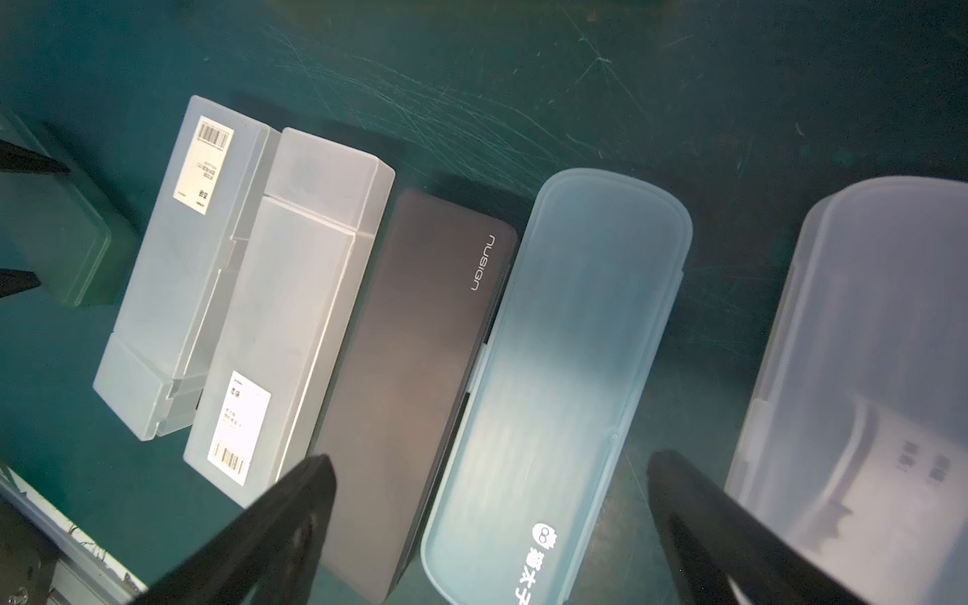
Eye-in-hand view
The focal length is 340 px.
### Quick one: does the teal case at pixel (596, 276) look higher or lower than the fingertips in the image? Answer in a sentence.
In the image, the teal case at pixel (596, 276) appears higher than the fingertips.

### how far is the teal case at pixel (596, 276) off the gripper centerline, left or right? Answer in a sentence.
In the left-right direction, the teal case is displaced from the claw by 53 mm right.

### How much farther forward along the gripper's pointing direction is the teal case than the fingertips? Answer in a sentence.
The forward distance from the fingertips along the gripper's pointing direction to the teal case is 87 mm.

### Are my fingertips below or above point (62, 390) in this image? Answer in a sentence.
In the image, the fingertips are below point (62, 390).

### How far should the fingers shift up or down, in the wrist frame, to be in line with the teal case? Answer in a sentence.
The up/down move of the end effector in its own frame that lines it up with the teal case is 20 mm up.

